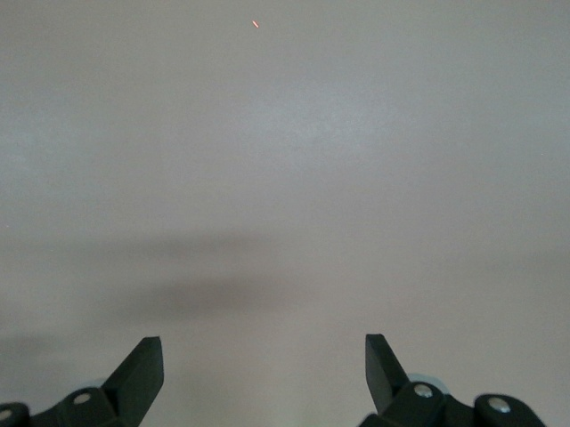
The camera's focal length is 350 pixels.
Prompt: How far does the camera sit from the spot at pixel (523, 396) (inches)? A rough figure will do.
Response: ~23 in

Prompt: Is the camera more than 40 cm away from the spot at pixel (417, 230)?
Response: yes

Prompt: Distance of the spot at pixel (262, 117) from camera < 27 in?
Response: yes

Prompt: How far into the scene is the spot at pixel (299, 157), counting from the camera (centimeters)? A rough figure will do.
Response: ~51 cm

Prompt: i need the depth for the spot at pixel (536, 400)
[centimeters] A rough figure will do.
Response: ~59 cm

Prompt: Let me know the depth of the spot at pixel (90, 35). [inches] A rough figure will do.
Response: ~19 in

